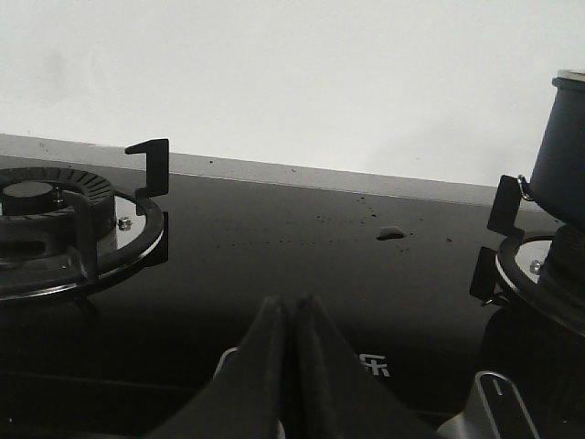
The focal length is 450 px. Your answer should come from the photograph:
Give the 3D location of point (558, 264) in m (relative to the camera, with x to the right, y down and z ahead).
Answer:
(0.191, 0.046, 0.327)

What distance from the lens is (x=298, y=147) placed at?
22.33 inches

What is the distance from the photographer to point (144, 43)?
524 millimetres

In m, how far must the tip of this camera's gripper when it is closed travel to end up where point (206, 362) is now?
0.134

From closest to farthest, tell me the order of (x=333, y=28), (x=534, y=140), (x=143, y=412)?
(x=143, y=412), (x=333, y=28), (x=534, y=140)

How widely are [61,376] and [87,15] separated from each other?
1.437ft

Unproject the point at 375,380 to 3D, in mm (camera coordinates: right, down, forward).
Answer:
(14, 31, 78)

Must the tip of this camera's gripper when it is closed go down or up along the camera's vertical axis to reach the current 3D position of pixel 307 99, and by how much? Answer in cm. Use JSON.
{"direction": "up", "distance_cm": 15.6}

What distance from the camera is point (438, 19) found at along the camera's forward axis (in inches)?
20.02

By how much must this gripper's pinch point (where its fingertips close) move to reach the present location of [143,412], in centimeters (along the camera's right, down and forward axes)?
(-6.6, 6.0, 8.4)

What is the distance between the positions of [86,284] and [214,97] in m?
0.316

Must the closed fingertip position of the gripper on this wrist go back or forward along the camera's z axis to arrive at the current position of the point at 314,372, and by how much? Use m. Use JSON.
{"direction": "back", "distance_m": 0.037}

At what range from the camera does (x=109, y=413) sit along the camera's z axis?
19.8 centimetres

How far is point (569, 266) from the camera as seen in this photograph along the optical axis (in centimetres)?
31.8

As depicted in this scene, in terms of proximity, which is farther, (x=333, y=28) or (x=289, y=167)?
(x=289, y=167)

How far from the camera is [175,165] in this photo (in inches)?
20.95

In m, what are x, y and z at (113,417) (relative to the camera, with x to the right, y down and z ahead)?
(-0.077, 0.093, 0.197)

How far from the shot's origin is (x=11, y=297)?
26.8 cm

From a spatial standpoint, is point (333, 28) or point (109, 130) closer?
point (333, 28)

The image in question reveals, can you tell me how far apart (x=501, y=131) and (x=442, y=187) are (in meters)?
0.097

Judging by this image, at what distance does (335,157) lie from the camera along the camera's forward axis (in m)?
0.570

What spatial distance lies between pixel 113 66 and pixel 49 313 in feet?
1.191

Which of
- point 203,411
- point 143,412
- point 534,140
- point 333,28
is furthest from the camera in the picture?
point 534,140

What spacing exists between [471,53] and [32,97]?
526 millimetres

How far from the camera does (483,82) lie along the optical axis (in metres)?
0.531

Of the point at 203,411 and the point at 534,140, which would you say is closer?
the point at 203,411

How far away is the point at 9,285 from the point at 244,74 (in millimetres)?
349
